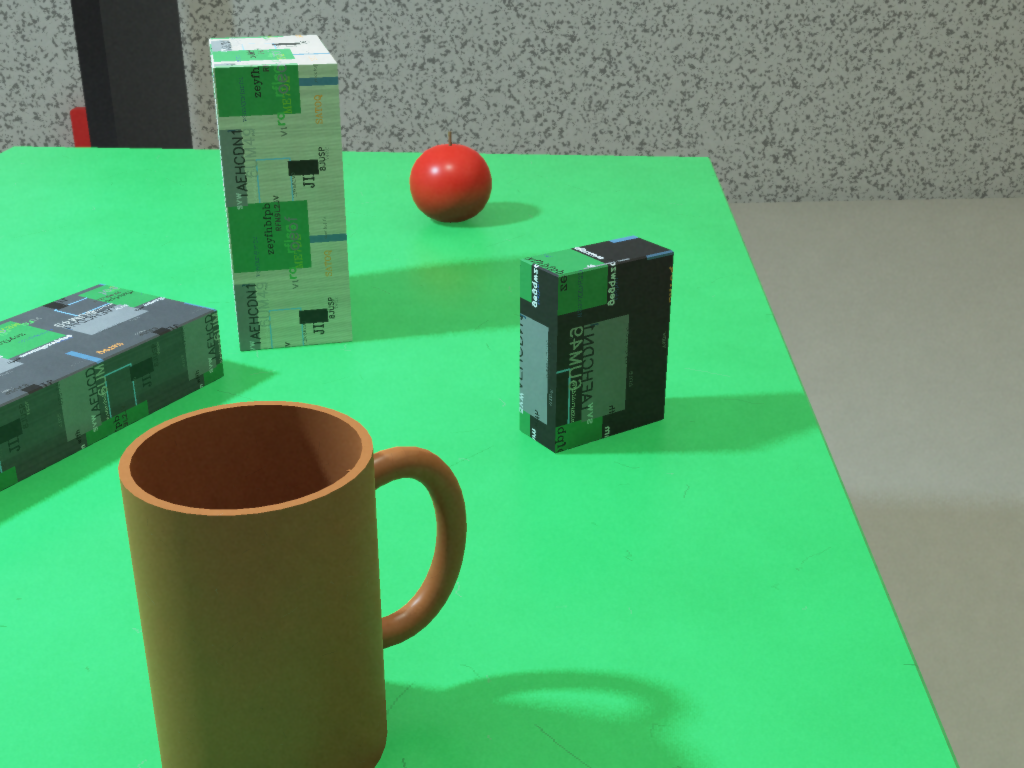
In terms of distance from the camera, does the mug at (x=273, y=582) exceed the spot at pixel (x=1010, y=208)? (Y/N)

N

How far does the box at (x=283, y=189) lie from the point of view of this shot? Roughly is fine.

64 centimeters

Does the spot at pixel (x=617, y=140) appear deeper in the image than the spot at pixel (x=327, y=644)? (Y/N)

Y

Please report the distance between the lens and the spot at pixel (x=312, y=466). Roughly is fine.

37 centimeters

